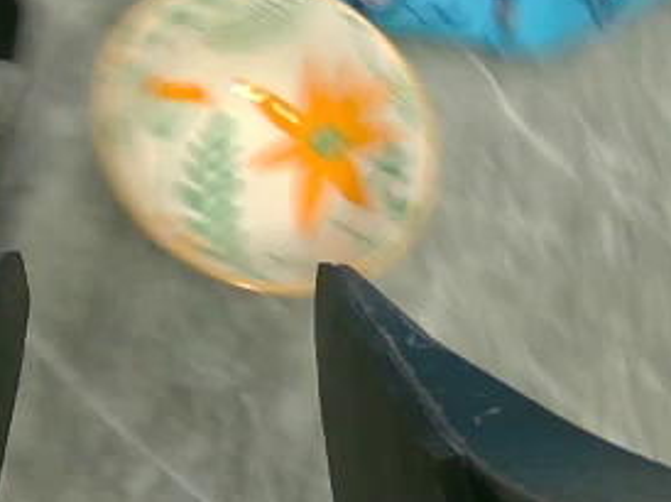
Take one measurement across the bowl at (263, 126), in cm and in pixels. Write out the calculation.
Real size ≈ 12.2 cm
Opposite edges: (94, 132), (434, 132)
Size in the image = 434 - 94 = 340 px
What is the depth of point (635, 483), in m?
0.068
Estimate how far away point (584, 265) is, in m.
0.408
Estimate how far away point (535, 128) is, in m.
0.429
